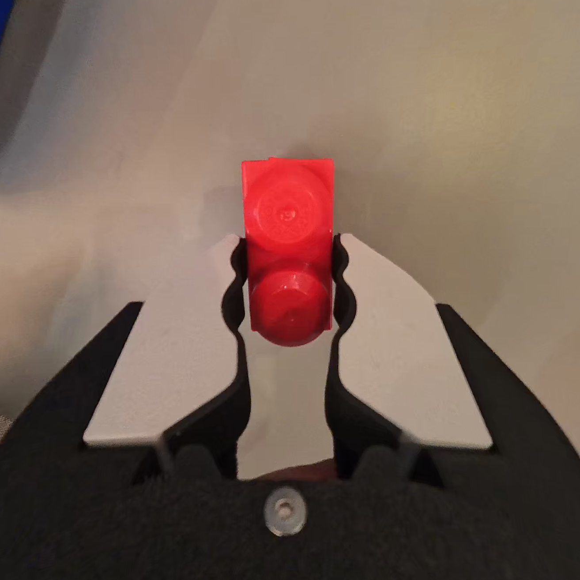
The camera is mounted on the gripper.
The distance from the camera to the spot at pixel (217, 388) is three inches.
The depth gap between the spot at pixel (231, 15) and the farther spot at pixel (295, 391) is three inches.
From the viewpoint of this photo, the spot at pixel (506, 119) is seven inches away.
